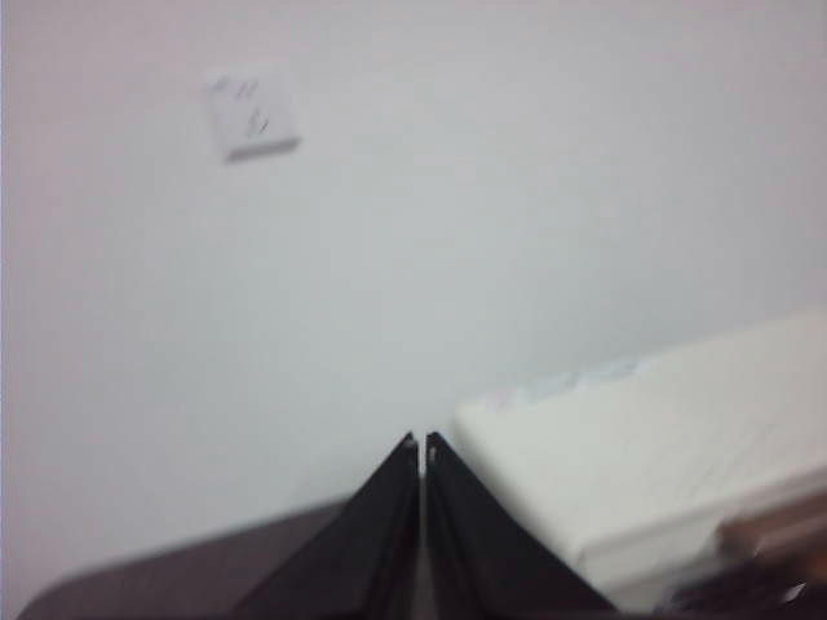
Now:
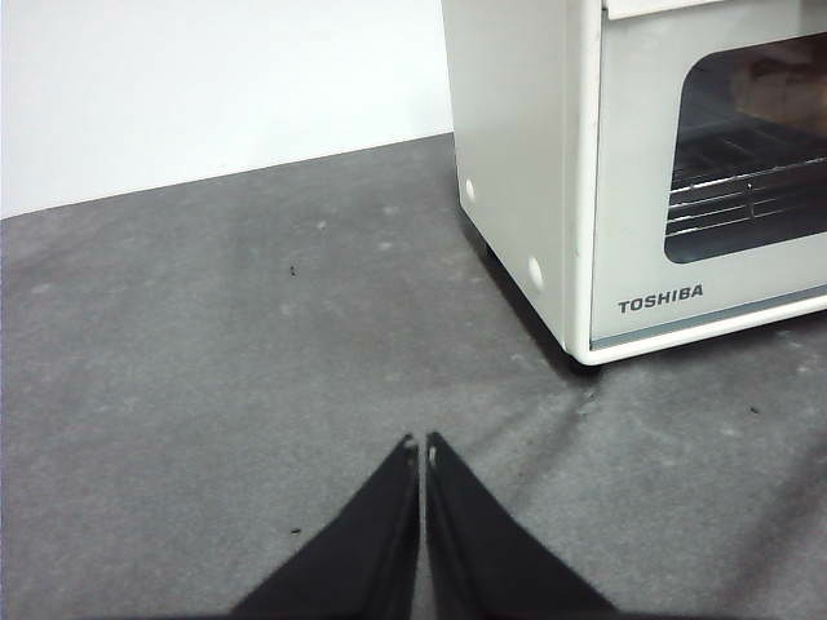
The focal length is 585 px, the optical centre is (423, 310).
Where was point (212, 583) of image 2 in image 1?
out of view
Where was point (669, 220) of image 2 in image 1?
out of view
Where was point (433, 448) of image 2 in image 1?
on the gripper
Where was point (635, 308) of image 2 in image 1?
out of view
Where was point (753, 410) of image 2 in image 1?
out of view
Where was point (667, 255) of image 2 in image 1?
out of view
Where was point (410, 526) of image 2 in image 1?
on the gripper
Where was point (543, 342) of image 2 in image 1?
out of view
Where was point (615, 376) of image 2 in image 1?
out of view
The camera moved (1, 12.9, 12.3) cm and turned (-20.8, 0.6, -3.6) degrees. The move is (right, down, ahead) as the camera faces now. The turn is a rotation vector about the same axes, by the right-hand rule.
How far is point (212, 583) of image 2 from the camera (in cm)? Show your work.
Match in image 1: out of view, so can't triangulate
Depth by eye ≈ 23.6 cm
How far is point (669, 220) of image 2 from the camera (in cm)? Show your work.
Match in image 1: out of view, so can't triangulate
Depth by eye ≈ 25.0 cm
